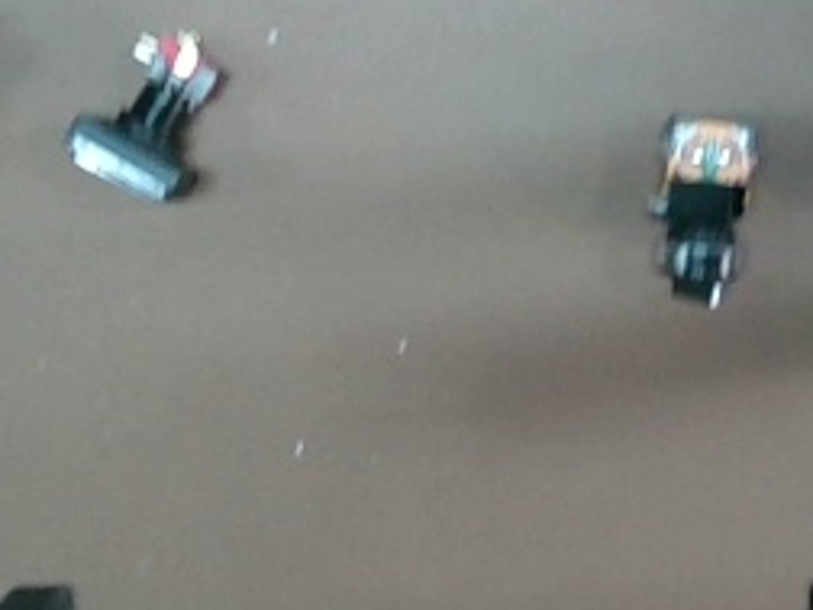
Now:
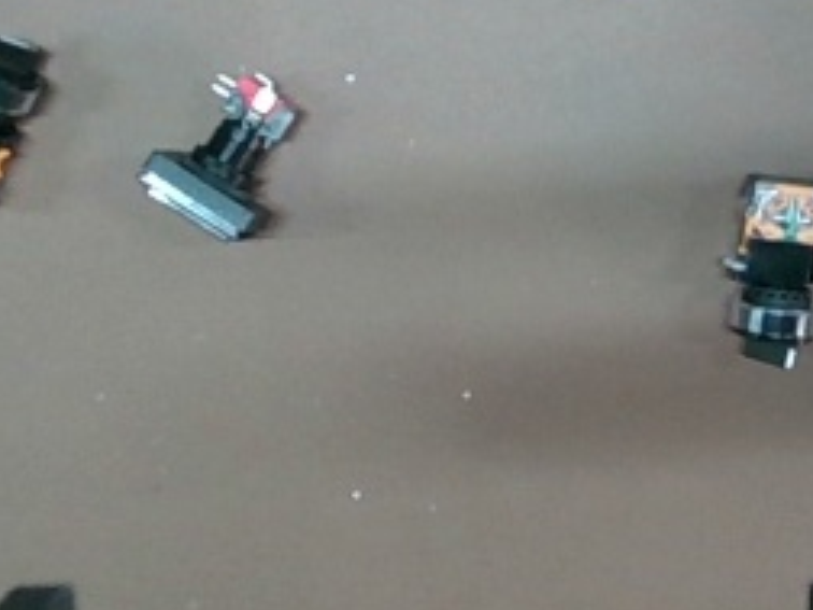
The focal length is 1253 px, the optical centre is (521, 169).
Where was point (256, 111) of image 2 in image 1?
[177, 76]
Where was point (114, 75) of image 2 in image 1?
[38, 44]
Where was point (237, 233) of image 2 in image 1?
[165, 195]
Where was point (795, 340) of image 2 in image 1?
[719, 278]
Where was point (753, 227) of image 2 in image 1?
[673, 169]
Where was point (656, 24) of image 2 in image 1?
out of view
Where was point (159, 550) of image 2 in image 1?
[108, 512]
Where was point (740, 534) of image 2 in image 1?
[677, 471]
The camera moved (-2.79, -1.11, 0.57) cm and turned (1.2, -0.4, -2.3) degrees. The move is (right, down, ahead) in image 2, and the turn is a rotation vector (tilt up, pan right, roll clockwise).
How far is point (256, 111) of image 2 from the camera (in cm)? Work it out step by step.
Match in image 1: (177, 76)
Lens distortion: small
Corrected for the turn = (177, 76) rotated by (-1.2, 0.4, 2.3) degrees = (190, 89)
Shift in x = 190 − 256 = -66 px
Pixels from centre = 190 − 521 = -331 px
Depth = (focal length × move right − pixels from centre × move ahead) / shift = (1253 × (-2.79) − (-331) × 0.57) / (-66) = (-3495.87 − (-188.67)) / (-66) = -3307.2 / (-66) = 50.1 cm
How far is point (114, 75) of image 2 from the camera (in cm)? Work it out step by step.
Match in image 1: (38, 44)
Lens distortion: small
Corrected for the turn = (38, 44) rotated by (-1.2, 0.4, 2.3) degrees = (54, 52)
Shift in x = 54 − 114 = -60 px
Pixels from centre = 54 − 521 = -467 px
Depth = (focal length × move right − pixels from centre × move ahead) / shift = (1253 × (-2.79) − (-467) × 0.57) / (-60) = (-3495.87 − (-266.19)) / (-60) = -3229.68 / (-60) = 53.8 cm
